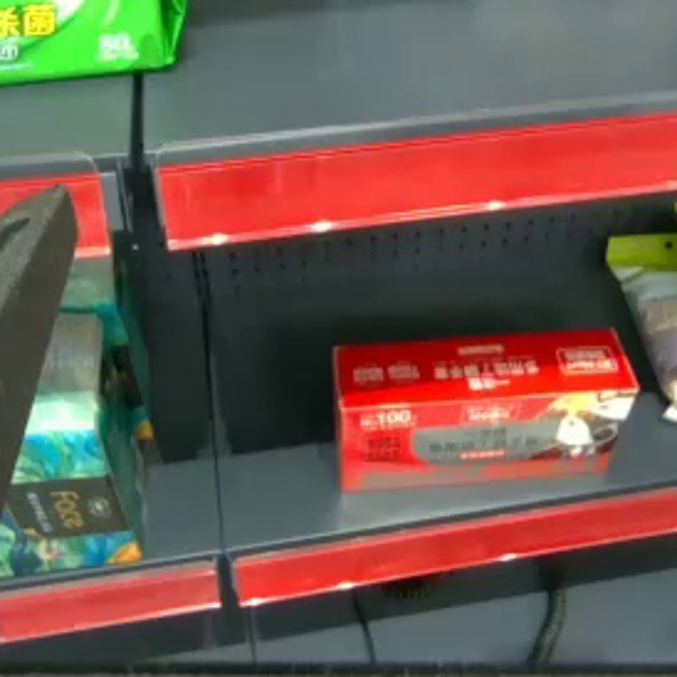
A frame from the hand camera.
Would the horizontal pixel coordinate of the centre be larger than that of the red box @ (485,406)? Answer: no
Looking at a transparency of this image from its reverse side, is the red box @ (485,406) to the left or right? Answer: left
